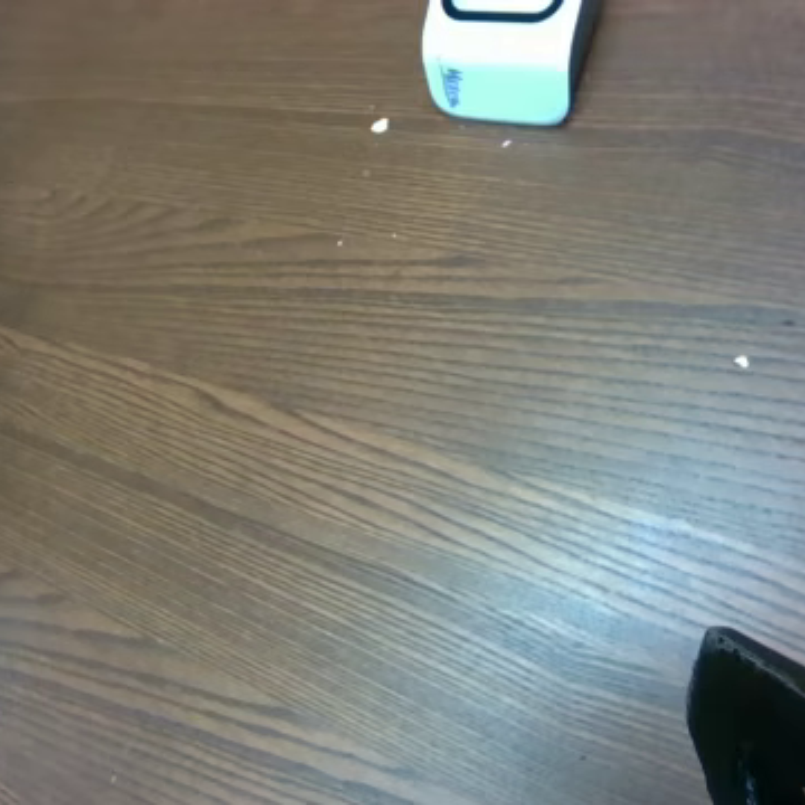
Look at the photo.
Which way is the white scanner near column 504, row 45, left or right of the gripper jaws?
I'm going with right.

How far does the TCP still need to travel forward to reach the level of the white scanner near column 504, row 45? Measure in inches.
About 15.0 inches.

